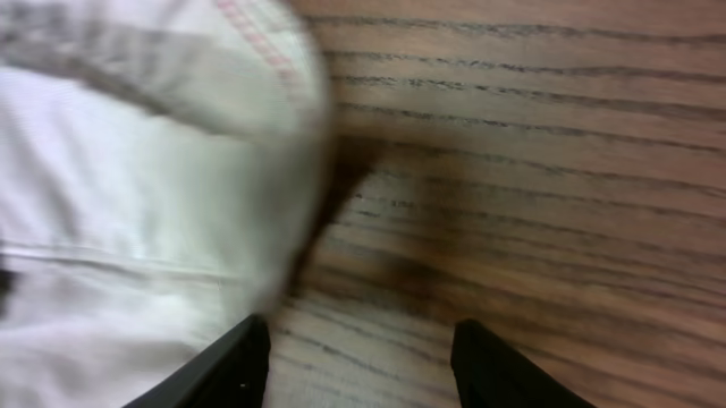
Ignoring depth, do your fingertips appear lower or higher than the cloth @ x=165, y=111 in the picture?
Lower.

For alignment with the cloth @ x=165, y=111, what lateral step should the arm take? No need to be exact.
6 centimeters left.

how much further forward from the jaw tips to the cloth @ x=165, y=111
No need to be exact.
5 centimeters.

